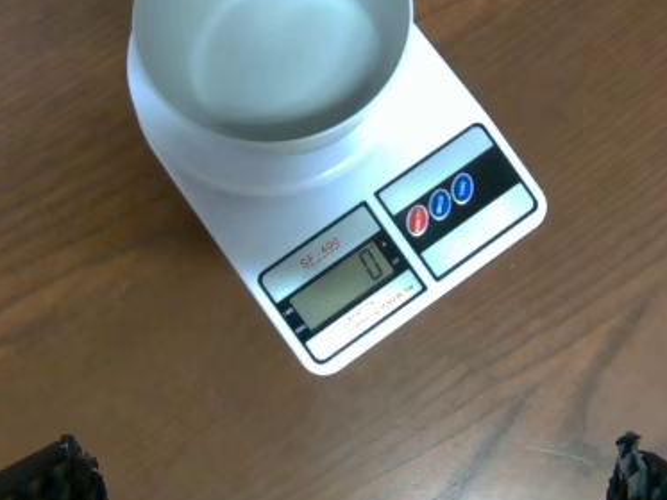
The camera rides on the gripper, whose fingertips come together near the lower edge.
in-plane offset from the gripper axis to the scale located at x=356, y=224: 1mm to the left / 34mm down.
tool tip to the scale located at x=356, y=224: 209mm.
